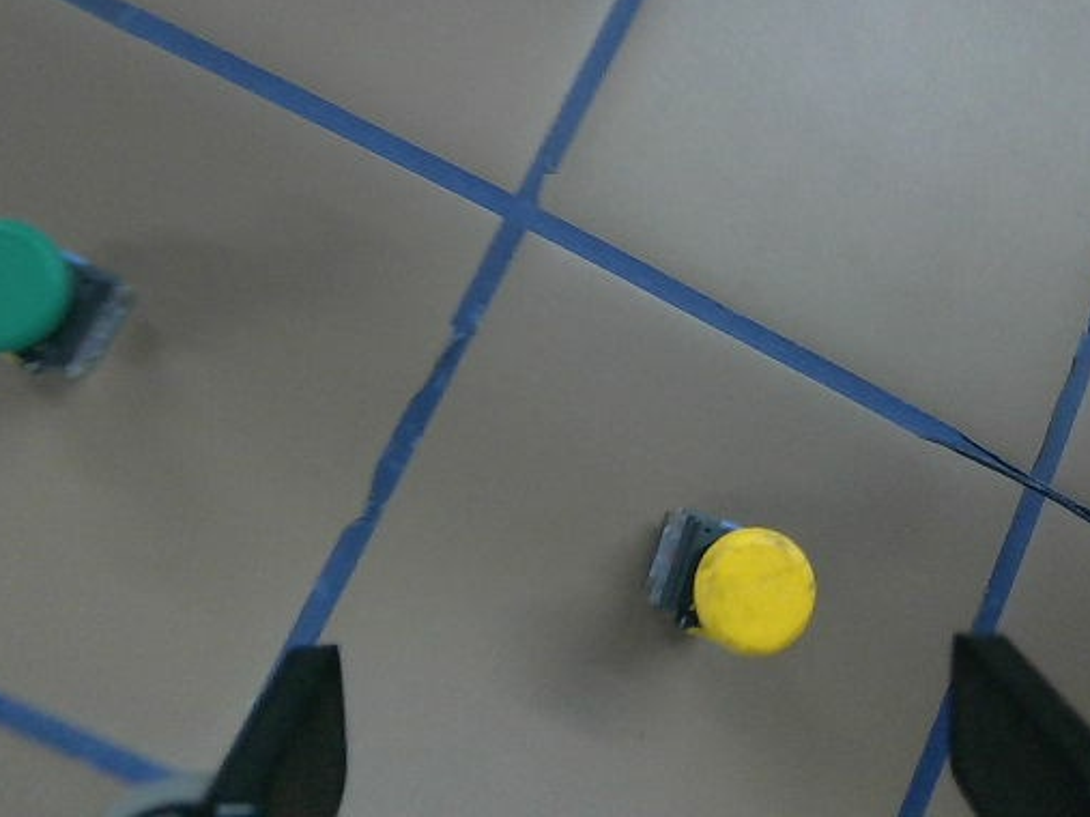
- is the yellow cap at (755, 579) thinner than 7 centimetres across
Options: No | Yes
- Yes
